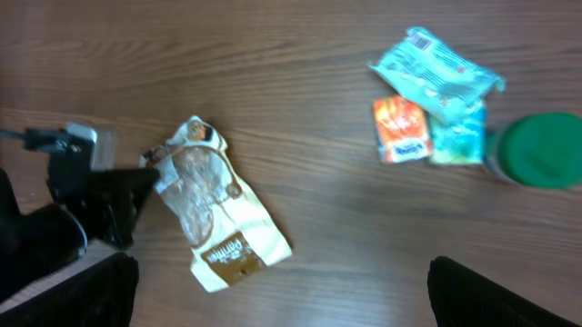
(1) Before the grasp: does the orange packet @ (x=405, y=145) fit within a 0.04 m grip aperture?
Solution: No.
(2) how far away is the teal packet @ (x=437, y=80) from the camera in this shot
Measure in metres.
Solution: 0.303
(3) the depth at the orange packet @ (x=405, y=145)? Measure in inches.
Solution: 12.9
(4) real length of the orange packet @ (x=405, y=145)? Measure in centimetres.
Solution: 7.4
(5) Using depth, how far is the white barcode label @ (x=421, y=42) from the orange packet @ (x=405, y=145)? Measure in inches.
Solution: 4.6
